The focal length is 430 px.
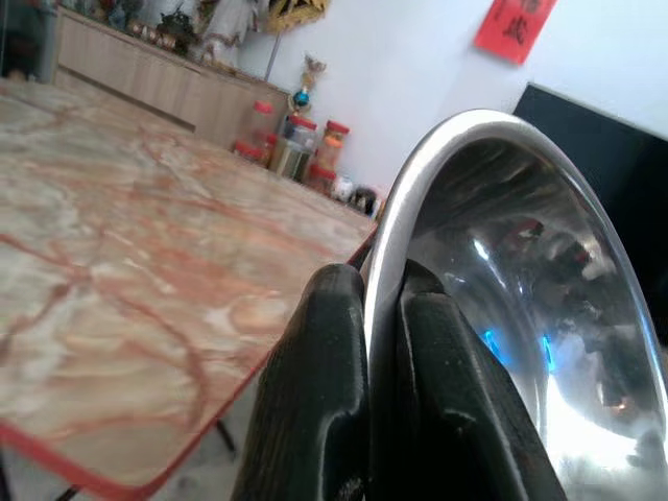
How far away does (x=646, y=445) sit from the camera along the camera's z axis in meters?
0.168

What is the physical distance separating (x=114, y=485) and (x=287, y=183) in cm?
84.1

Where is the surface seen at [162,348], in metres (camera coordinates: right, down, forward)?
(-0.148, 0.080, 0.359)

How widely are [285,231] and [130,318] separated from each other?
0.390m

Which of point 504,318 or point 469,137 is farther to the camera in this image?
point 504,318

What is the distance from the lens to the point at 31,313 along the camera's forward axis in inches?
13.28

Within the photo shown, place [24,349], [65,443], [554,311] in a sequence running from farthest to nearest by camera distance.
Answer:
[24,349] → [65,443] → [554,311]

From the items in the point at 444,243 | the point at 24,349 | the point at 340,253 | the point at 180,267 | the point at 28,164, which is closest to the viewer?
the point at 444,243

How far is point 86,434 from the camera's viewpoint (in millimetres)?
265

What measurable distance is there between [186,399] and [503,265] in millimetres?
256

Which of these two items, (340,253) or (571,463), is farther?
(340,253)

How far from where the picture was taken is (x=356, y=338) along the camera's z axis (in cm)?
6.4

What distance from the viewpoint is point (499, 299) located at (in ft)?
0.583

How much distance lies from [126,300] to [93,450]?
16.6 centimetres

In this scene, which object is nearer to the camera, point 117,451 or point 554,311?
point 554,311

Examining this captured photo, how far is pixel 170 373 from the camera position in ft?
1.108

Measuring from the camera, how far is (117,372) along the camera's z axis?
31.8cm

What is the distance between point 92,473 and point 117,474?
1.3 centimetres

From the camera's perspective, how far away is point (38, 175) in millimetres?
559

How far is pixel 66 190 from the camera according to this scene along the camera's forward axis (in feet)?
1.815

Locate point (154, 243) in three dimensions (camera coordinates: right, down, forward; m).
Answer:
(-0.221, -0.011, 0.515)

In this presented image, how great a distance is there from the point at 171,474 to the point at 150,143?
785 millimetres

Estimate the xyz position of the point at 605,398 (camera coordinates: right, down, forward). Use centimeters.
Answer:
(11.3, 6.1, 17.9)
